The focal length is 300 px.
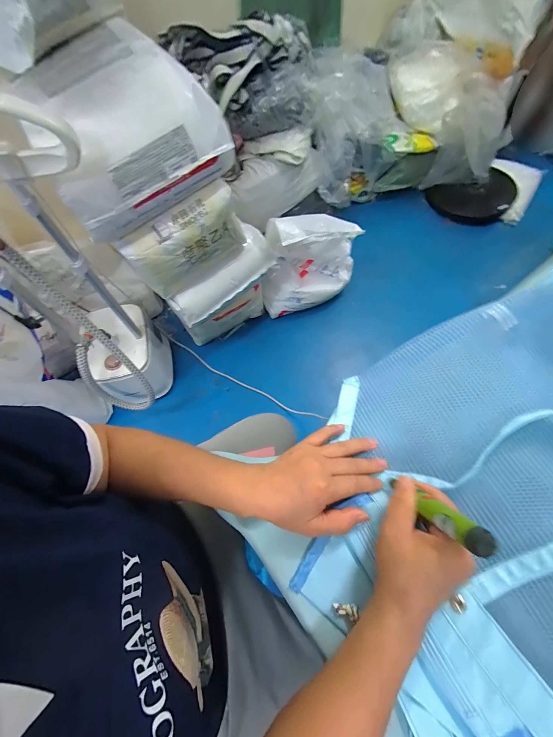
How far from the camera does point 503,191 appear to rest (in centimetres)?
139.6

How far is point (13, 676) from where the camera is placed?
0.486ft

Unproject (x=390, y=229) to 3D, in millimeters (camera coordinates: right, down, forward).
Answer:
(596, -733, 1600)

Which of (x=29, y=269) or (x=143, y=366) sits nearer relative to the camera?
(x=29, y=269)

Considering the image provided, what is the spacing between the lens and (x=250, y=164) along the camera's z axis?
3.076ft

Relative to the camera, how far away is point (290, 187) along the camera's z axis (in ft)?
3.21

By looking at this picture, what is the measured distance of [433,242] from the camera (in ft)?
5.27

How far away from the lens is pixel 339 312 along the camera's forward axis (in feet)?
6.16

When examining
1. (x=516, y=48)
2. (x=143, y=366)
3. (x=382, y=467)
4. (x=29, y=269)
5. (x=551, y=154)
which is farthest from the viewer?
(x=551, y=154)

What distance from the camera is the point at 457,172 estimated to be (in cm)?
141.1

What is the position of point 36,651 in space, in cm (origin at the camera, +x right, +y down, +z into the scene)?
(-13.8, 16.3, 16.2)

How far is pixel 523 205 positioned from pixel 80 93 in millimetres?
1753

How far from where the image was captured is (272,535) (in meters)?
0.30

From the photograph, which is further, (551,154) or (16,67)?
(551,154)

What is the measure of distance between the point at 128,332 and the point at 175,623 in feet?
2.85

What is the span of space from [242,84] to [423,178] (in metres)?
1.04

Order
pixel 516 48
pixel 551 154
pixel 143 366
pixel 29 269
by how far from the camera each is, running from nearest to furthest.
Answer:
pixel 29 269, pixel 143 366, pixel 516 48, pixel 551 154

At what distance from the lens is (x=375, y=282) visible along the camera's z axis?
177.5cm

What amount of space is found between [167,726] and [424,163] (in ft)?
6.04

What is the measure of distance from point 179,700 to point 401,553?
0.632ft

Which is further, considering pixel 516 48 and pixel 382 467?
pixel 516 48

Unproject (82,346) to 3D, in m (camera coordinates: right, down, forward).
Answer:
(-0.512, -0.058, 0.764)

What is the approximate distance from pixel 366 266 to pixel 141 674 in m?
1.84
